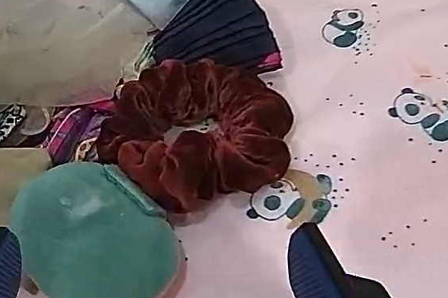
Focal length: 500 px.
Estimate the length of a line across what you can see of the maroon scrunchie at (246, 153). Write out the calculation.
Real size ≈ 7.6 cm
Edges: (128, 82), (266, 183)
Size in pixels = √((266 − 128)² + (183 − 82)²) = 171 px
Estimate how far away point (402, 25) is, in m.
0.246
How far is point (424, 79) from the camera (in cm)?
22.0
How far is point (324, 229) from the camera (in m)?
0.189
